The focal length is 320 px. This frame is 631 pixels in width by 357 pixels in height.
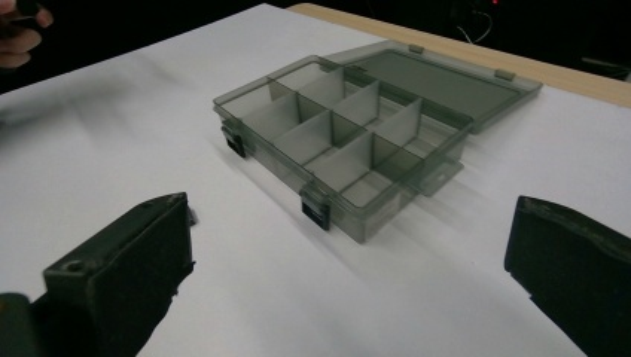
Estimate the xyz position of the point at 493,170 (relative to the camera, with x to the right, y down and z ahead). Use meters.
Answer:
(0.146, -0.007, 0.264)

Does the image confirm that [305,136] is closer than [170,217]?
No

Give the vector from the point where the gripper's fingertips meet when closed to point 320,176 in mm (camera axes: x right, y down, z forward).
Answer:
(-5, -8, 123)

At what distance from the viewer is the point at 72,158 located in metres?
0.34

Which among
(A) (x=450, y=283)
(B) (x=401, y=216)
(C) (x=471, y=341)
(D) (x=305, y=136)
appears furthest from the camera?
(D) (x=305, y=136)

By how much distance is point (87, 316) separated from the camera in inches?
1.97

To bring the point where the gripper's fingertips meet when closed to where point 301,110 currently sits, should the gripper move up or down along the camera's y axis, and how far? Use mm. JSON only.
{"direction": "up", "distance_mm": 73}

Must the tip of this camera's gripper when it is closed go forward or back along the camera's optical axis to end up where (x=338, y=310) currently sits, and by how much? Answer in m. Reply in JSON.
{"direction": "forward", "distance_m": 0.082}

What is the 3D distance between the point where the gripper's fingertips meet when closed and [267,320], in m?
0.12

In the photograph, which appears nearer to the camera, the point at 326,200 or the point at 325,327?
the point at 325,327

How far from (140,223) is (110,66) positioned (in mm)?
579

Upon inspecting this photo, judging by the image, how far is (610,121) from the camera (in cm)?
28.7

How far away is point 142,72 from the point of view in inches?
19.32

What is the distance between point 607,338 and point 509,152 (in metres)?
0.25

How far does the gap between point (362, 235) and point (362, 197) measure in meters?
0.05

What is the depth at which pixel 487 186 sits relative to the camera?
252 mm

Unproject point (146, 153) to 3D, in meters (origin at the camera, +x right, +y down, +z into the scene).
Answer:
(-0.175, -0.025, 0.335)

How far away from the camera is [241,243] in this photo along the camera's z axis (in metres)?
0.24

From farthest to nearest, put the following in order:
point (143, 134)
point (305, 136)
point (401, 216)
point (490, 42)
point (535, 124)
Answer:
point (490, 42), point (143, 134), point (535, 124), point (305, 136), point (401, 216)

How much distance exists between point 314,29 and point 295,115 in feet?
0.92

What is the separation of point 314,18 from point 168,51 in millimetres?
255

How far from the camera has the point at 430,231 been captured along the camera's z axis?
0.750 ft

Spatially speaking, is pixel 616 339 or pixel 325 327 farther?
pixel 325 327

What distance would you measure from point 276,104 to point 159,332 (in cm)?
20.1

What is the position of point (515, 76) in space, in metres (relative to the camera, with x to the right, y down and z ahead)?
(0.216, -0.109, 0.345)

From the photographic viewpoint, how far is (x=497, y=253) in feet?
0.69

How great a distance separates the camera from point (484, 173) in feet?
0.86
